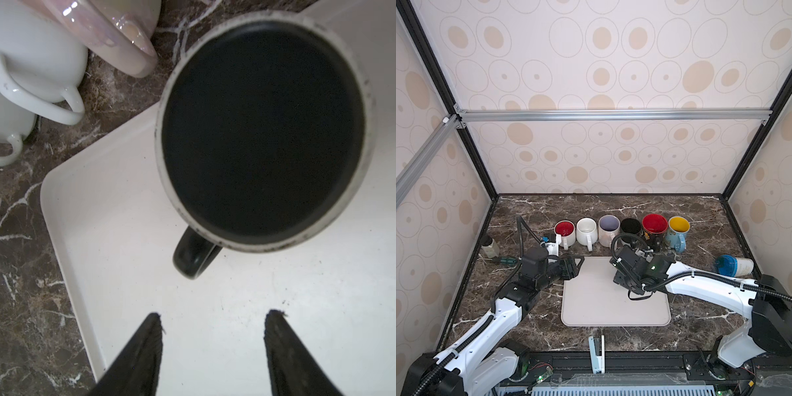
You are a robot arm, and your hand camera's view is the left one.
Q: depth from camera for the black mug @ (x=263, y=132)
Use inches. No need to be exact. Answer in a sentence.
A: Seen from the camera, the black mug @ (x=263, y=132) lies at a depth of 3 inches.
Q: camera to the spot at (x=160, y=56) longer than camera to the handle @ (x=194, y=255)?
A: Yes.
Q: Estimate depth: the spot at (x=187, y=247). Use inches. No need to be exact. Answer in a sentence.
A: The distance between the lens and the spot at (x=187, y=247) is 4 inches.
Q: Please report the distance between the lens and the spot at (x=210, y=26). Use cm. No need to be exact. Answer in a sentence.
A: Measured from the camera, the spot at (x=210, y=26) is 18 centimeters away.
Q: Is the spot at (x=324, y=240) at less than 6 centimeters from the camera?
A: No.
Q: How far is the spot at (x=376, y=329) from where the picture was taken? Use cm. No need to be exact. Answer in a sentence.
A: Looking through the camera, the spot at (x=376, y=329) is about 15 centimeters away.
